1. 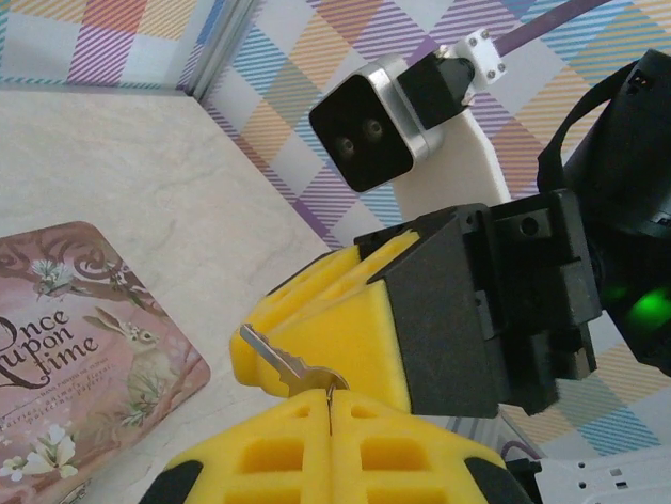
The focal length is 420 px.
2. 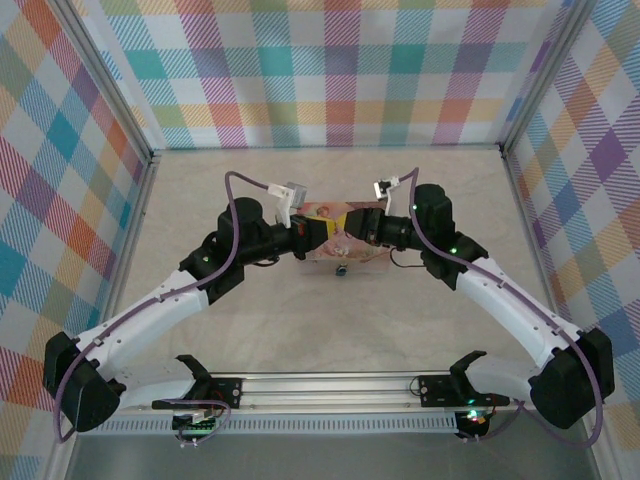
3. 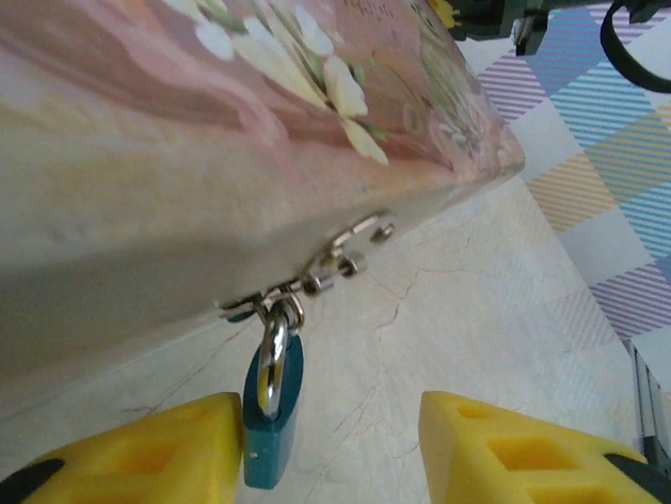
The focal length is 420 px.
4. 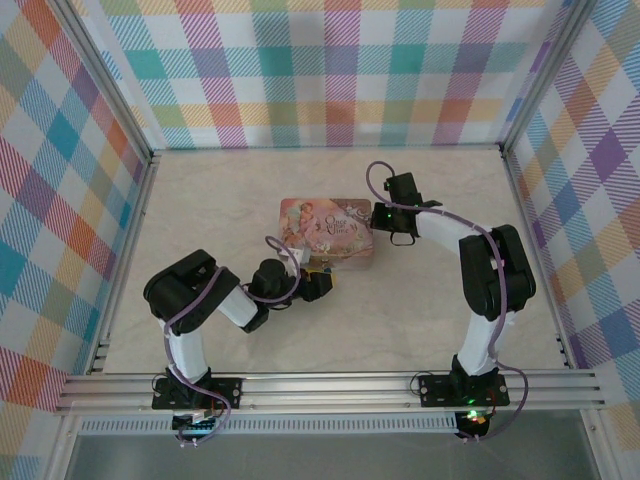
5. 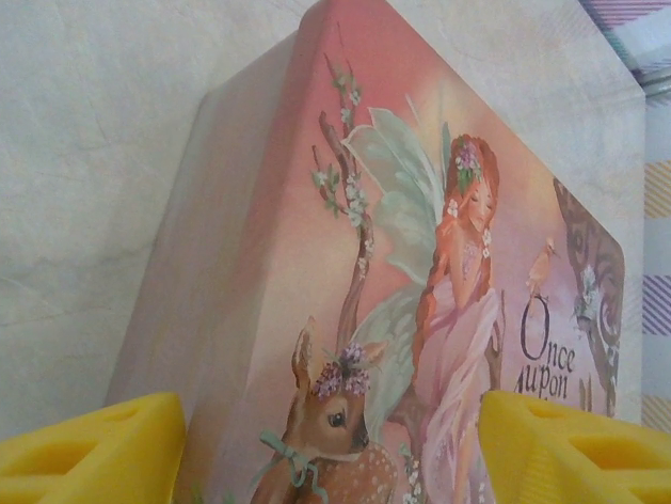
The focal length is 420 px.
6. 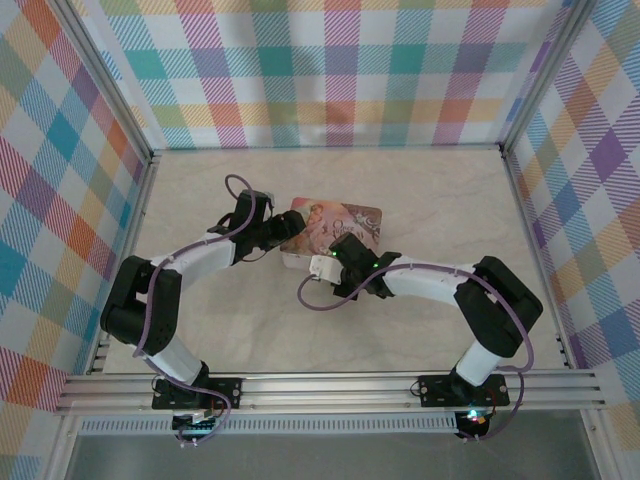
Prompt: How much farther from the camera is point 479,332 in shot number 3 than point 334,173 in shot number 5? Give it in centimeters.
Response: 15.7 cm.

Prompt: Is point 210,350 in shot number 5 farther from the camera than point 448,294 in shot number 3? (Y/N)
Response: N.

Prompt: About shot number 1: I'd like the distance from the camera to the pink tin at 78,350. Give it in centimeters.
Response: Approximately 28.4 cm.

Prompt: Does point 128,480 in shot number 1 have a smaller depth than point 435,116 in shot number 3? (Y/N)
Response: N.

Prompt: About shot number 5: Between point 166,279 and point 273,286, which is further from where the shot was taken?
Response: Point 166,279.

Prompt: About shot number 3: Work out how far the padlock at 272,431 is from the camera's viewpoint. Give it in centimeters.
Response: Approximately 7.8 cm.

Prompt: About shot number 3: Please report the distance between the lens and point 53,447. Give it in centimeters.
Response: Approximately 8.6 cm.

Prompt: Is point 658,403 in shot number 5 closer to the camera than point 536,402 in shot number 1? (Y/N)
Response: N.

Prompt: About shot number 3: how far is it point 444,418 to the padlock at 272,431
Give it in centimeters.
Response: Approximately 3.3 cm.

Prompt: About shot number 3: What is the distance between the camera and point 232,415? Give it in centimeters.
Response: Approximately 8.7 cm.

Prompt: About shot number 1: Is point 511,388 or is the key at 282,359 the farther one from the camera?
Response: Point 511,388.

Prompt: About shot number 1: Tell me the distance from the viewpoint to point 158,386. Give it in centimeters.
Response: Approximately 30.2 cm.

